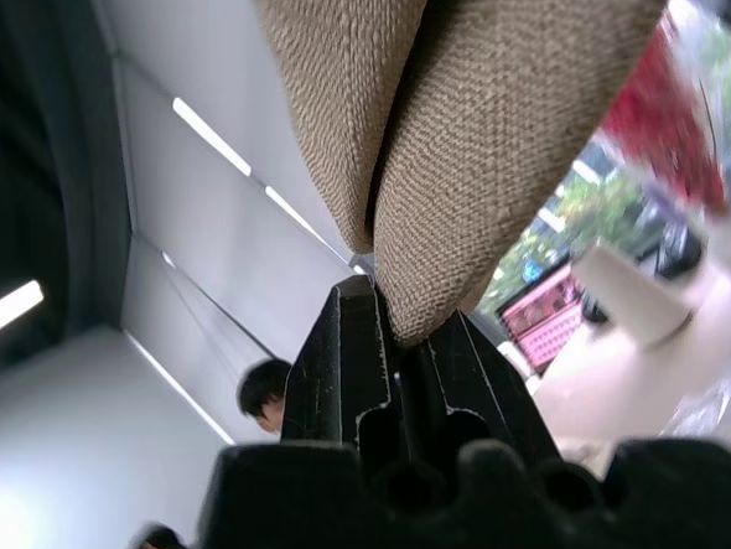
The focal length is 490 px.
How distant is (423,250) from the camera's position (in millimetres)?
71

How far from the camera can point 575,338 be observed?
0.84 m

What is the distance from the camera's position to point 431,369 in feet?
0.23

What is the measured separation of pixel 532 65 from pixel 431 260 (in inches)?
1.34

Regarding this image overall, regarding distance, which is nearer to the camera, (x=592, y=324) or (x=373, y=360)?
(x=373, y=360)

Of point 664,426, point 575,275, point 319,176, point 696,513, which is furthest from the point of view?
point 575,275

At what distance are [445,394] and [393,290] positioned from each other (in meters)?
0.02

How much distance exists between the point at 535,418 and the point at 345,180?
4.6cm

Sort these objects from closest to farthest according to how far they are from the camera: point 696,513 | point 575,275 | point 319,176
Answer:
point 696,513, point 319,176, point 575,275

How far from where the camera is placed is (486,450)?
63mm

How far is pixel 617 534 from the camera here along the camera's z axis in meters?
0.05

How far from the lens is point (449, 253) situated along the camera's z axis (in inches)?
2.71

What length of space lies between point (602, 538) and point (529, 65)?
0.211 ft

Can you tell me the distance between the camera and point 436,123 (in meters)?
0.07

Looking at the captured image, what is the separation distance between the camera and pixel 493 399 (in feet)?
0.22

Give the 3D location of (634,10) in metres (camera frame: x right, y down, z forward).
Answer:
(0.040, -0.039, 0.072)

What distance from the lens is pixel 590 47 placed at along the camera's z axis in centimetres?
7.4

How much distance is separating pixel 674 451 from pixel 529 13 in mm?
66

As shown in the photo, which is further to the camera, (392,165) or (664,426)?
(664,426)

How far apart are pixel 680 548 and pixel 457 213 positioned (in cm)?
4.5

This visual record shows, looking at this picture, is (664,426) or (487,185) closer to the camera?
(487,185)

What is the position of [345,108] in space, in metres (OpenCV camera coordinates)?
(-0.003, -0.025, 0.072)

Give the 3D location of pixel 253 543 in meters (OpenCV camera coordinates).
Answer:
(-0.012, 0.028, 0.051)
